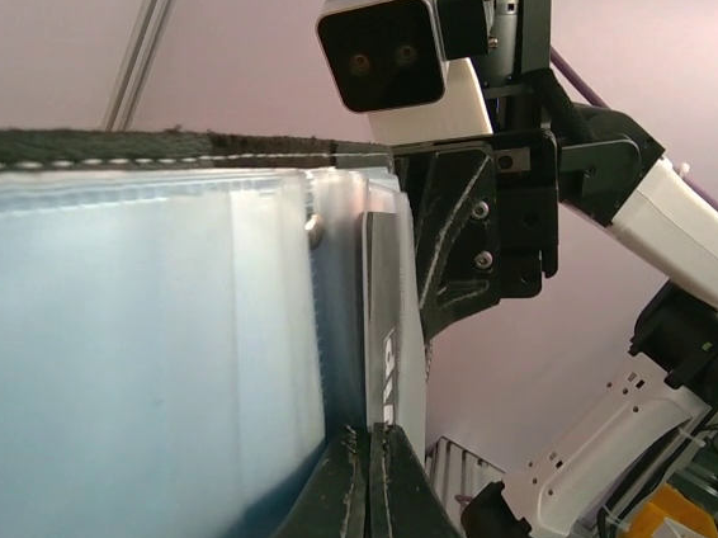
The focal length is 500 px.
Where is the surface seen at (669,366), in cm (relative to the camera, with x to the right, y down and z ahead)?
(27.1, 8.5, 42.6)

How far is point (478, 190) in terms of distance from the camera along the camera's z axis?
7.10 inches

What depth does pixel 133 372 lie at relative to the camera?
0.06 m

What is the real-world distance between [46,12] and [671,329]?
780mm

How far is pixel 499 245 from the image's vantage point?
19.7cm

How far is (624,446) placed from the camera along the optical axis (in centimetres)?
43.8

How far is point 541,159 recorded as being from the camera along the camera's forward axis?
0.20m

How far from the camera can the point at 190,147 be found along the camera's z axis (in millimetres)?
67

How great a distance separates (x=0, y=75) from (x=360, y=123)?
0.46 meters

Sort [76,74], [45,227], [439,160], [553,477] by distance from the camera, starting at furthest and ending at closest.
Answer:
[76,74] → [553,477] → [439,160] → [45,227]

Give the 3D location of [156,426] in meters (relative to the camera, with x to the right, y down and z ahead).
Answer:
(-0.027, 0.021, 0.065)

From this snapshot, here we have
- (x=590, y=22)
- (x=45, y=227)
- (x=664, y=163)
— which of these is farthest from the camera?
(x=590, y=22)

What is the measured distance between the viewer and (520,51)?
260mm

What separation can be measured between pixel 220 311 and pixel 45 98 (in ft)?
2.52

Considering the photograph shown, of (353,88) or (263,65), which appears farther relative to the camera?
(263,65)

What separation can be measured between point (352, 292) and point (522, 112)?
216mm

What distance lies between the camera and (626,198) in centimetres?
30.2

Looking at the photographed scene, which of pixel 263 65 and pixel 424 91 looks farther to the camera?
pixel 263 65

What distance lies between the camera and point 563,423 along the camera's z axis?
30.51 inches

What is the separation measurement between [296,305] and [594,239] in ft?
2.32

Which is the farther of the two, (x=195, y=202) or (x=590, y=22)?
(x=590, y=22)

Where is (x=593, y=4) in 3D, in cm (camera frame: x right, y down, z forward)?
(30.8, -34.8, 65.0)

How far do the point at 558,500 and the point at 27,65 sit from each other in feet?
2.60
